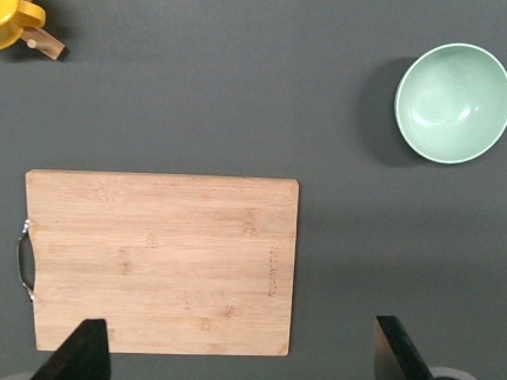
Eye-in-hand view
Prompt: Distance the end effector must still advance to come level with the board @ (164, 261)?
Response: Still 40.8 centimetres.

Prompt: I need to center on the board @ (164, 261). Shift left or right?
Response: Hmm, left.

